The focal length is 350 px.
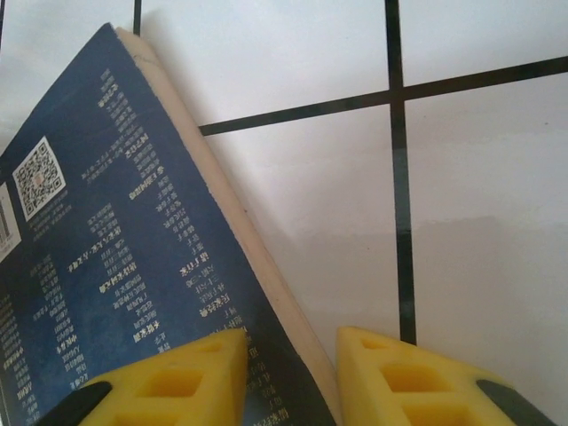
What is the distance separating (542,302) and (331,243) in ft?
0.168

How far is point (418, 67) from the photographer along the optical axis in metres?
0.095

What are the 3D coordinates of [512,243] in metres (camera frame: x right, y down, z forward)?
(0.054, 0.006, 0.082)

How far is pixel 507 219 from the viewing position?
0.083 meters

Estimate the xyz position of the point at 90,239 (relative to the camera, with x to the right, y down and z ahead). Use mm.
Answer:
(-67, 8, 120)

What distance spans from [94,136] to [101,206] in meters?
0.026

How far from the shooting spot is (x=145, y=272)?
0.109 meters

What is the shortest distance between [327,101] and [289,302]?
60 millimetres

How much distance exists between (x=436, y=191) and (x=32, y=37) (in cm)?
20.3

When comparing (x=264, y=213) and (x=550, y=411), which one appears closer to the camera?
(x=550, y=411)

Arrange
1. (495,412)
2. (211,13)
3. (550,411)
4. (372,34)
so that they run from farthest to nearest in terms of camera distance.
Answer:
1. (211,13)
2. (372,34)
3. (550,411)
4. (495,412)

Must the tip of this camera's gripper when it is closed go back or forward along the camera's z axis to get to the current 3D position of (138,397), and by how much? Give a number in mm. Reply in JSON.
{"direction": "back", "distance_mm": 33}

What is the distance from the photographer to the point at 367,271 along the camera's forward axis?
95mm

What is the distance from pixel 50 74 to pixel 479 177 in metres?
0.187

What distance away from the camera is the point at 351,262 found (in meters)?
0.097

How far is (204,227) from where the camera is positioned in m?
0.103

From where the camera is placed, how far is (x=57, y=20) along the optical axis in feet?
0.547

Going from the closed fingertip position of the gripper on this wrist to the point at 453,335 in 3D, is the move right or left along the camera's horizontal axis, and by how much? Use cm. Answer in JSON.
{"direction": "right", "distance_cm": 4.0}

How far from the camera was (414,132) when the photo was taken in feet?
0.308

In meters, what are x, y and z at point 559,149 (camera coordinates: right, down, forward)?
(0.064, -0.016, 0.080)

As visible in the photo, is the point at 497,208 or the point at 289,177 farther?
the point at 289,177

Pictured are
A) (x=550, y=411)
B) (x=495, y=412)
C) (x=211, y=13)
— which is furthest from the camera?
(x=211, y=13)

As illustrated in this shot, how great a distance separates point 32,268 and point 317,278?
10.9 centimetres

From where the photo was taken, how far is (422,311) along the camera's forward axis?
0.290 ft

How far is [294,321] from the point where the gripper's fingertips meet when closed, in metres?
0.007

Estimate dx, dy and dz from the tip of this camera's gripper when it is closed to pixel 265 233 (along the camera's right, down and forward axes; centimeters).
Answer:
(-0.8, -2.9, 1.6)

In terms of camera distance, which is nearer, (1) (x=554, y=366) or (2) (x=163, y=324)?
(1) (x=554, y=366)
